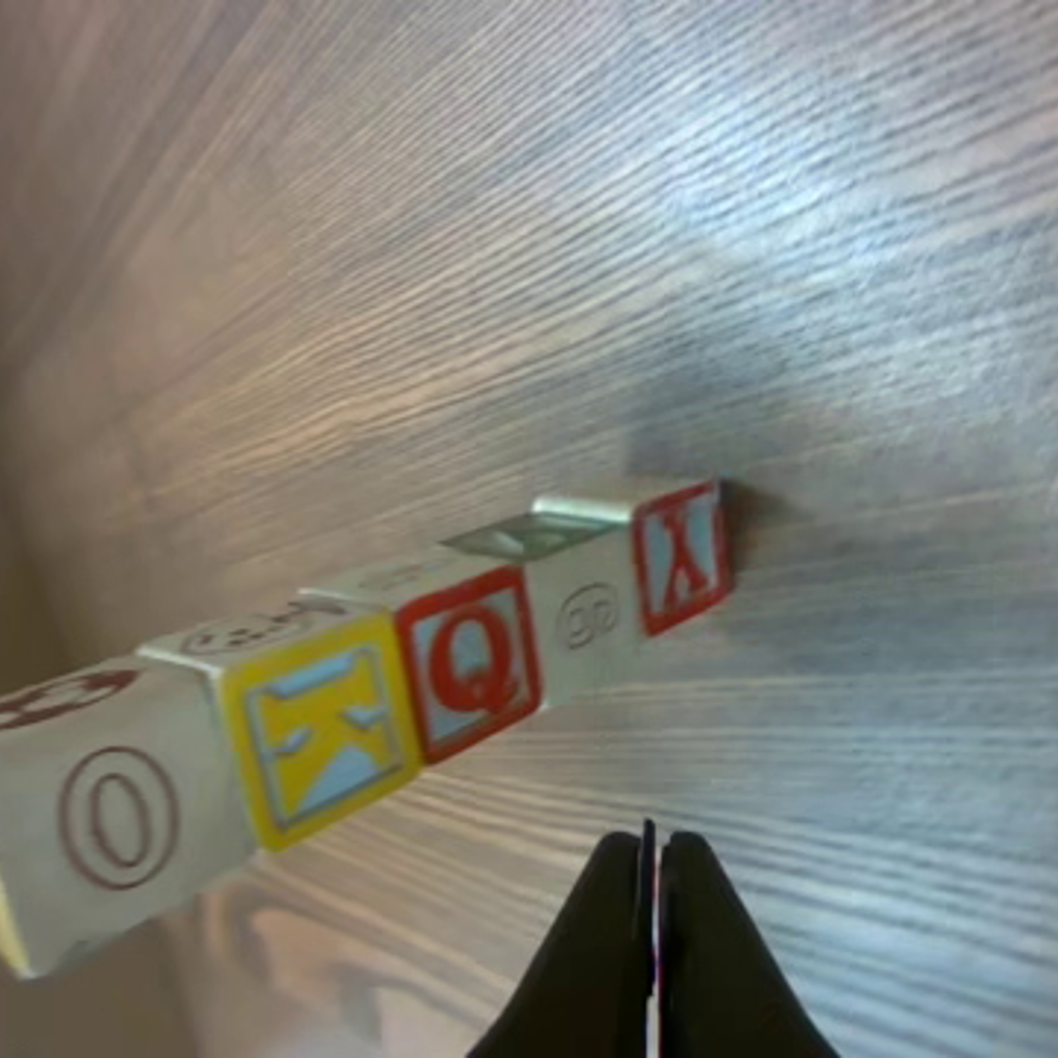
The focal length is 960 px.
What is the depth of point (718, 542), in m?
0.217
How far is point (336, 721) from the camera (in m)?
0.146
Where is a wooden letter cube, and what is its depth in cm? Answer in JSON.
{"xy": [80, 792], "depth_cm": 11.9}
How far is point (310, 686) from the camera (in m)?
0.142
